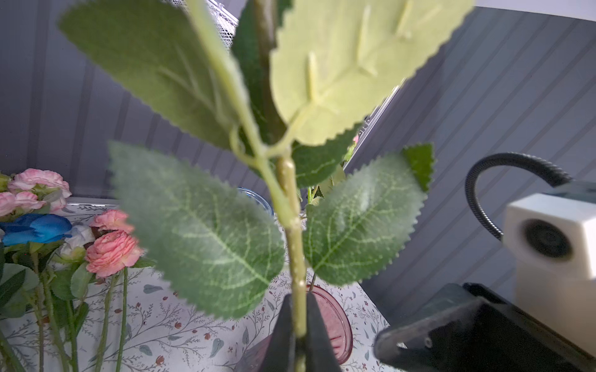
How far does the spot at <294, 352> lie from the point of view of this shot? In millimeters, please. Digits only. 66
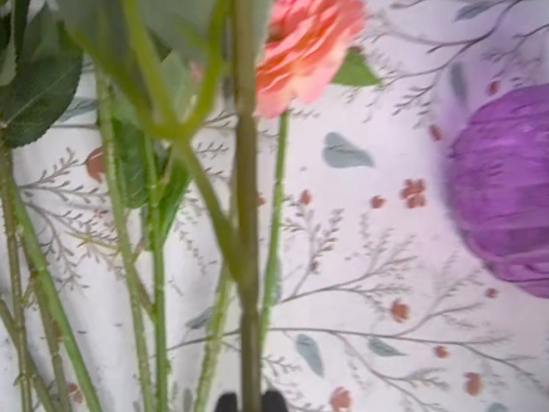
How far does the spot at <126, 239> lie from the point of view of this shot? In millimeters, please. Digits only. 248
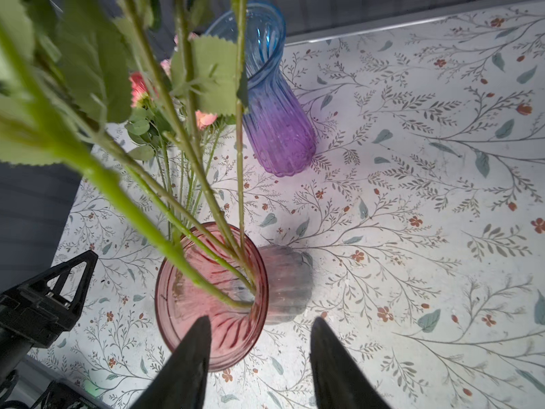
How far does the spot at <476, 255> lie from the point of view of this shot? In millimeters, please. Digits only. 306
